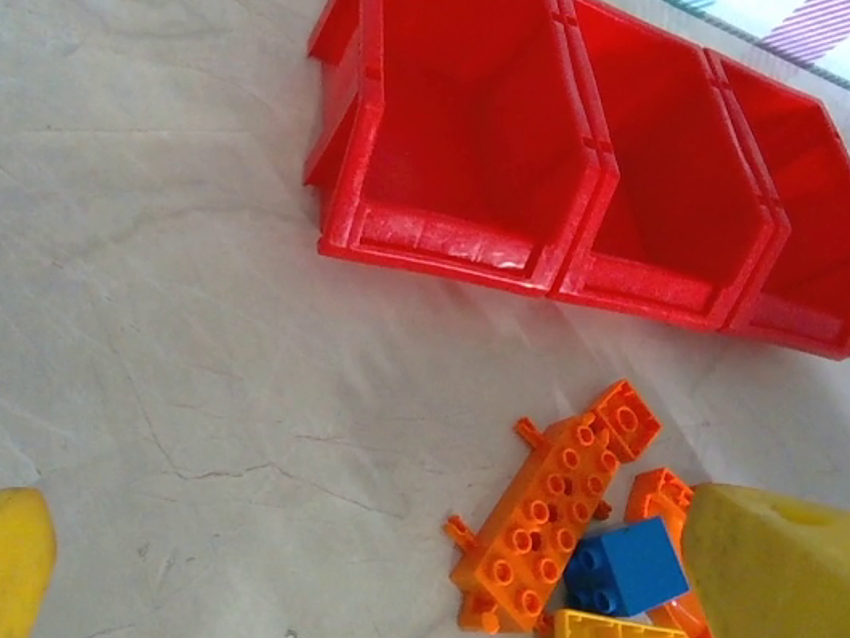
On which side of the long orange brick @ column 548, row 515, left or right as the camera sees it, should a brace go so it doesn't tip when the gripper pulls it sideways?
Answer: left
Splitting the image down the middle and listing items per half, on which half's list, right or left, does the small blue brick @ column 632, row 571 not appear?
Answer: left
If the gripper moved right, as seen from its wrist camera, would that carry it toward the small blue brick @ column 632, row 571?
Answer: yes
